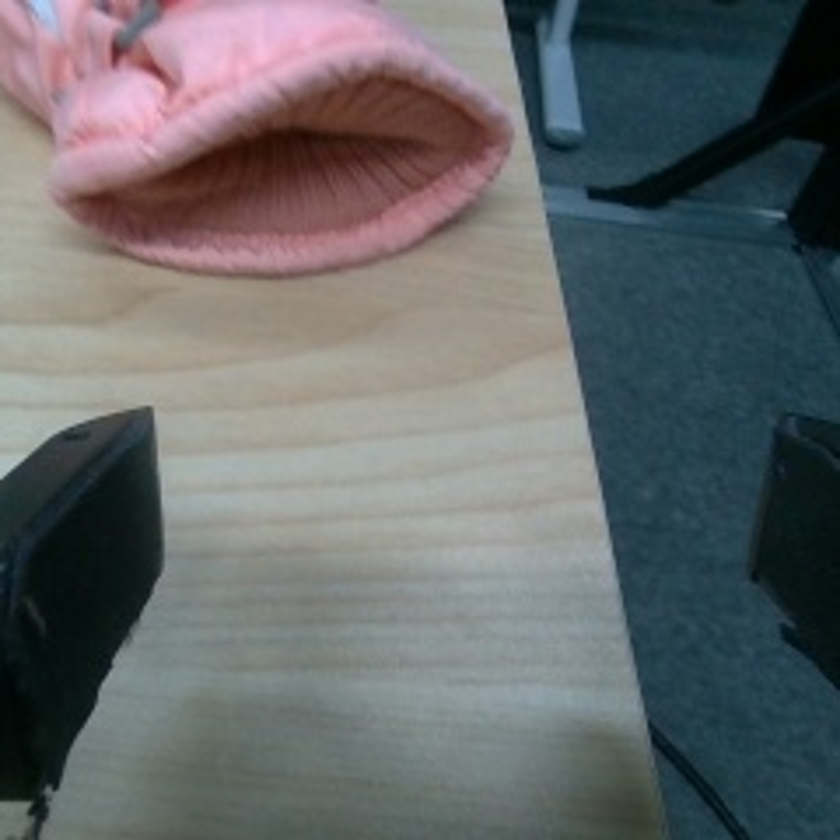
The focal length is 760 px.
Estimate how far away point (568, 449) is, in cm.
15.1
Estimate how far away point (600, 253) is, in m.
1.222
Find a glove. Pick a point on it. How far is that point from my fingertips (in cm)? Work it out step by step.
Where the fingertips would meet: at (439, 477), depth ≈ 11.2 cm
Glove: at (208, 180), depth ≈ 16.8 cm
Ahead = object depth - fingertip depth = 16.8 - 11.2 = 5.6 cm
Right of the fingertips ≈ -4.7 cm
Down from the fingertips ≈ -6.2 cm
Distance = √(ahead² + right² + down²) = √(5.6² + (-4.7)² + (-6.2)²) = 9.6 cm
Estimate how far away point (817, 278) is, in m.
1.233
